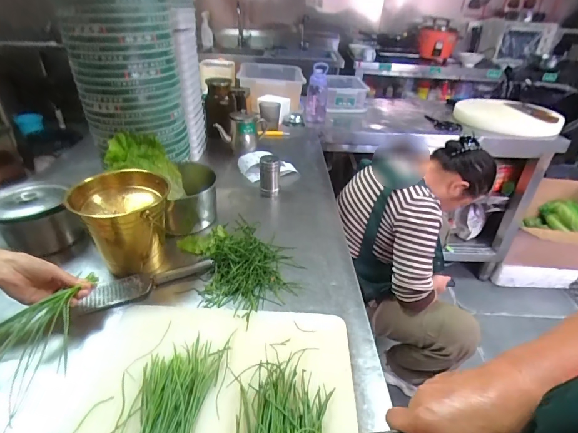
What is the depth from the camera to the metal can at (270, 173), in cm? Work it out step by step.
Edges: (270, 154), (270, 197)
Actual size parallel to the image plane ≈ 10.1 cm
Size in pixels = 197 − 154 = 43 px
Focal length ≈ 350 px
Distance from the camera = focal length × actual size ÷ size in pixels = 350 × 10.1 ÷ 43 = 82.2 cm
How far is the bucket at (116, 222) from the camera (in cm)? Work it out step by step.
Edges: (117, 169), (116, 278)
Actual size parallel to the image plane ≈ 19.3 cm
Size in pixels = √((117 − 116)² + (278 − 169)²) = 109 px
Distance from the camera = focal length × actual size ÷ size in pixels = 350 × 19.3 ÷ 109 = 62.0 cm
